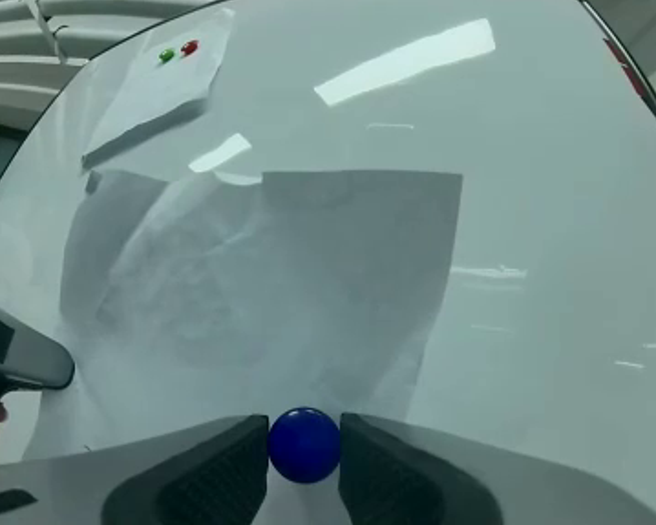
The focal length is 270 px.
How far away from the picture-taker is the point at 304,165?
0.187 m

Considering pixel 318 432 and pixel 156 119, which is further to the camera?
pixel 156 119

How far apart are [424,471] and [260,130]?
0.778 ft

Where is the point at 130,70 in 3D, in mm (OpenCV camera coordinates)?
(-345, -351, 373)

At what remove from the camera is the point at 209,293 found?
160 millimetres

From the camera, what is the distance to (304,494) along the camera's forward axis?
0.354 ft

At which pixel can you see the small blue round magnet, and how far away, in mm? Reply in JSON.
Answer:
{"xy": [304, 445], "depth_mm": 94}

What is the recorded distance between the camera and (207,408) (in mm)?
133

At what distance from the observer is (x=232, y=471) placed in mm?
73

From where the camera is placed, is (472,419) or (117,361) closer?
(472,419)

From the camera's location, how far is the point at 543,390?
0.352ft

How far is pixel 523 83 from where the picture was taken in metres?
0.185

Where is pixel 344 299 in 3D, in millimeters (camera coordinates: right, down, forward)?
(9, 19, 143)

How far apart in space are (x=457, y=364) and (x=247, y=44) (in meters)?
0.398

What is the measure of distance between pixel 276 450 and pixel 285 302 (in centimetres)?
7.4

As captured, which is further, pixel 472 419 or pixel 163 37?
pixel 163 37

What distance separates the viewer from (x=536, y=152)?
0.518 feet

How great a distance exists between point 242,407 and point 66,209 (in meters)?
0.321
